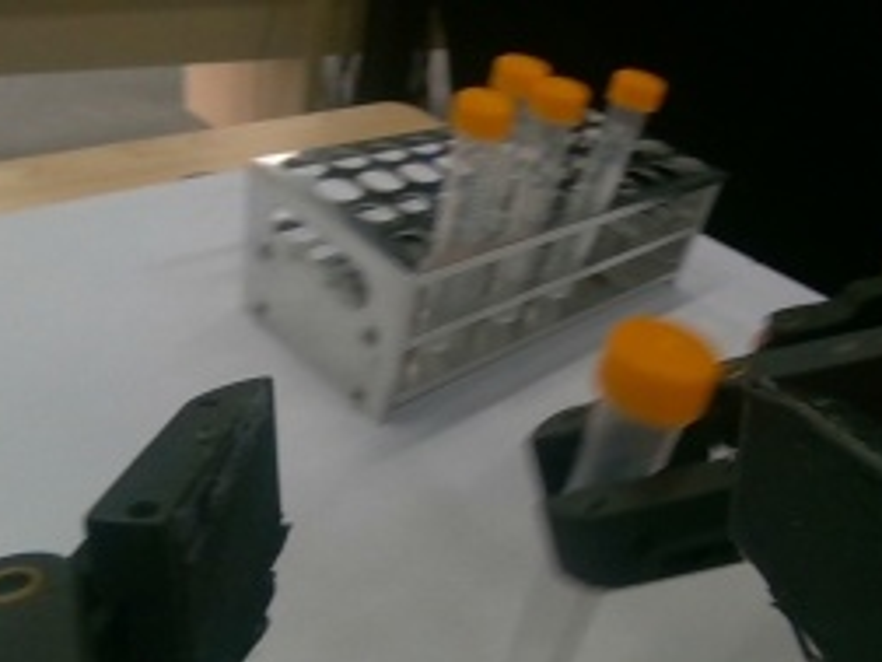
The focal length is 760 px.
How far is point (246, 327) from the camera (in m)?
0.353
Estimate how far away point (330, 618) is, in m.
0.245
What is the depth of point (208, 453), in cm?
8.2
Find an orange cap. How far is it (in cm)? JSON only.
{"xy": [659, 362], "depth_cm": 13.8}
